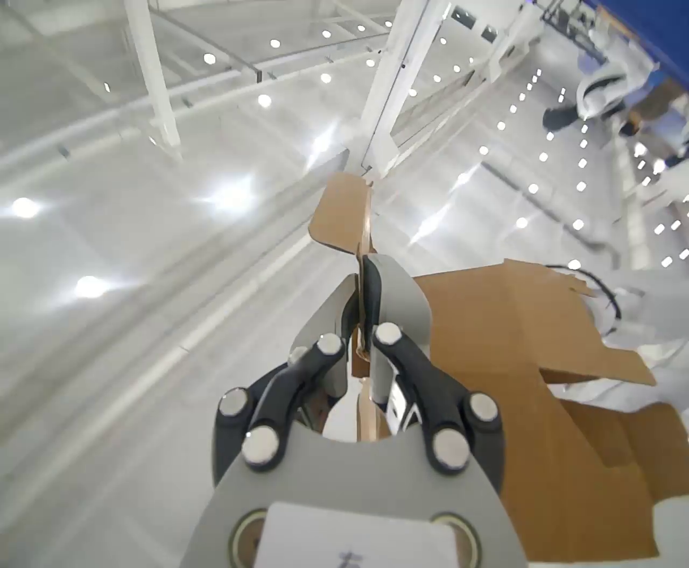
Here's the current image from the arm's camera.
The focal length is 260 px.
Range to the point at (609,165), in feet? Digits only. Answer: 17.3
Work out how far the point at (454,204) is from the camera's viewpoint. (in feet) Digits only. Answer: 17.8
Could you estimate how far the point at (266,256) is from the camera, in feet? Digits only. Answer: 14.2
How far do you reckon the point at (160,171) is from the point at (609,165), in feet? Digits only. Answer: 28.0
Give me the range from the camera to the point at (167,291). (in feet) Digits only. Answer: 11.3
